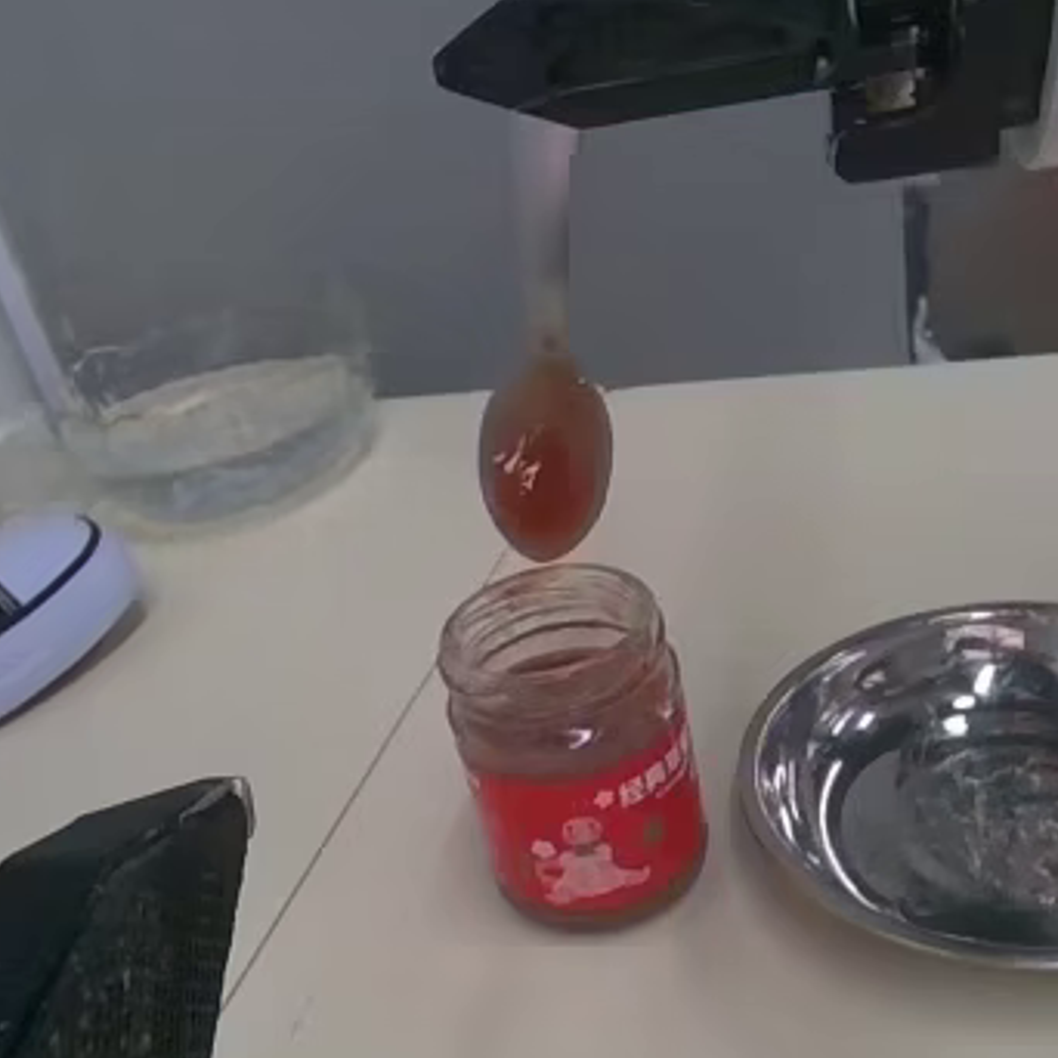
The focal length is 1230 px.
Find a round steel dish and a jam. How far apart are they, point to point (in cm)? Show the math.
Round steel dish: pixel (923, 768), depth ≈ 33.0 cm
Jam: pixel (530, 737), depth ≈ 27.5 cm
Gap in the image plane ≈ 10.4 cm
Depth gap = 33.0 − 27.5 = 5.5 cm
Total distance = √(gap in the image plane² + depth gap²) = √(10.4² + 5.5²) = 11.8 cm
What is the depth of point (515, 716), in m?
0.273
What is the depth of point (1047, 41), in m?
0.181
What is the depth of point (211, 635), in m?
0.493
